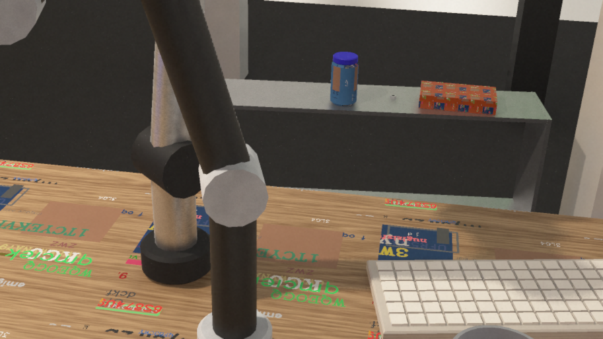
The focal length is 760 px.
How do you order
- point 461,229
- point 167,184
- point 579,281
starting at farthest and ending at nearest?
point 461,229, point 579,281, point 167,184

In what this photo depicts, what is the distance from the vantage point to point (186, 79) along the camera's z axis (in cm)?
58.1

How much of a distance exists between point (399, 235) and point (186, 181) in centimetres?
29.4

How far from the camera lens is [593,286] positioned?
82.4 centimetres

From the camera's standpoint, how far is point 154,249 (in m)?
0.832

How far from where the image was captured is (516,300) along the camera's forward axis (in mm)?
799

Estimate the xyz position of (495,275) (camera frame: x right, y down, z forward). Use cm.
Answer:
(21.4, 11.7, 83.7)

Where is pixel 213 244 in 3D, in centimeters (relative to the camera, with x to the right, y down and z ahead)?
(-7.6, 6.5, 66.2)

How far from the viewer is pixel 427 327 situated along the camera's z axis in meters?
0.757

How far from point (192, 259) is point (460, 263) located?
299 millimetres

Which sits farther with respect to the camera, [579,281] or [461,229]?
[461,229]

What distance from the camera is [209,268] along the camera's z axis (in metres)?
0.852

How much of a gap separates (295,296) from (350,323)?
7.3 cm

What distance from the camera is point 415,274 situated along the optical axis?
835 millimetres

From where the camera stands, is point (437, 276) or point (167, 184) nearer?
point (167, 184)

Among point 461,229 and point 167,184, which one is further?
point 461,229

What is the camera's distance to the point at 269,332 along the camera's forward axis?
28.10 inches

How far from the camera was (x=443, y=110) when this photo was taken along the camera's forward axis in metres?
1.754

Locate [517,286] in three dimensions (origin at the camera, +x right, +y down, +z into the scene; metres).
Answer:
(0.233, 0.126, 0.820)

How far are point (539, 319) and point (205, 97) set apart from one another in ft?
1.375

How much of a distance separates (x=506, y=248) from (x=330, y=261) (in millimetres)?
217

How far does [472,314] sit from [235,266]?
0.867 feet

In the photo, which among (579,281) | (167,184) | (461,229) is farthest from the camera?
(461,229)
